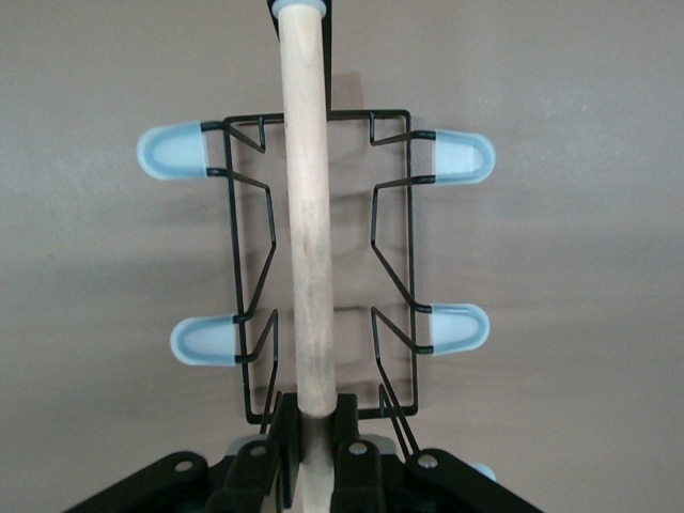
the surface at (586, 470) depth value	33.5 cm.
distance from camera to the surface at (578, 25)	29.2 cm.
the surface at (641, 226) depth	31.1 cm.
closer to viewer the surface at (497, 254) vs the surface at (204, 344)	The surface at (204, 344).
